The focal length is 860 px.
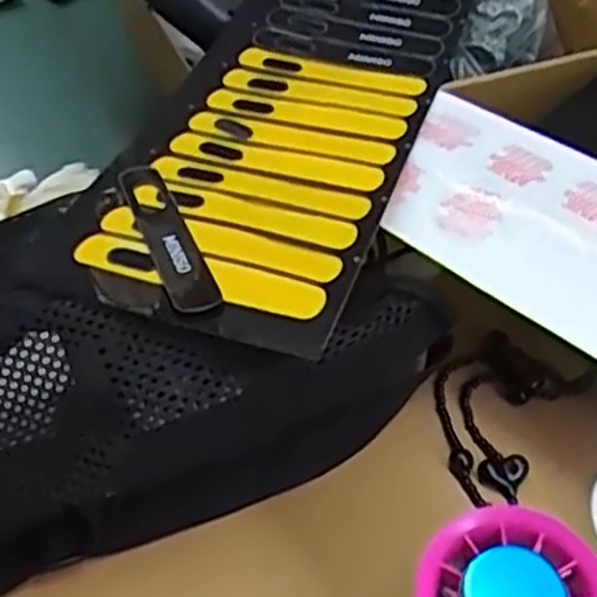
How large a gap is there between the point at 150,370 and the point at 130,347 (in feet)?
0.037

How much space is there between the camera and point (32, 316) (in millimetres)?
293

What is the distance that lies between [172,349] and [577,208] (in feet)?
0.553

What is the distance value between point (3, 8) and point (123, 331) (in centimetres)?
40.6

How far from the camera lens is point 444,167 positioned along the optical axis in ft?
1.167

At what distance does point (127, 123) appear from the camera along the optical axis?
1.912 ft

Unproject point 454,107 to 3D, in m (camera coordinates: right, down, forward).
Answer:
(0.071, -0.087, 0.389)

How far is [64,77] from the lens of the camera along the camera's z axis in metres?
0.567

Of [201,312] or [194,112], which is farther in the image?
[194,112]

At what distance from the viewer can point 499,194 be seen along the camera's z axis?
0.344 meters

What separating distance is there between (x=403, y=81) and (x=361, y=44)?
0.139 ft

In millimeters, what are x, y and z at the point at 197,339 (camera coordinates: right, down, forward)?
(-34, 14, 286)

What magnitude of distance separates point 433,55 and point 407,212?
4.98 inches

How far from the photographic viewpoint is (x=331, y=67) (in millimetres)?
415

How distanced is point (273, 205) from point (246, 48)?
0.123 metres

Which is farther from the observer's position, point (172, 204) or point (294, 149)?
point (294, 149)

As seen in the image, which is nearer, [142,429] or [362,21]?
[142,429]

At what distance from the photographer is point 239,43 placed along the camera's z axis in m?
0.422

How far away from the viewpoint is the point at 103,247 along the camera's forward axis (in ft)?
1.004

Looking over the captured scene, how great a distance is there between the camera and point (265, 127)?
0.377m

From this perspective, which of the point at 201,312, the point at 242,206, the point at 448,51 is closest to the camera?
the point at 201,312

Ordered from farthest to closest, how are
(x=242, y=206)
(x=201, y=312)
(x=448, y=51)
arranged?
(x=448, y=51)
(x=242, y=206)
(x=201, y=312)

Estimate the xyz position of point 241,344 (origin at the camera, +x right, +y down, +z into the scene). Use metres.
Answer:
(-0.019, 0.016, 0.288)
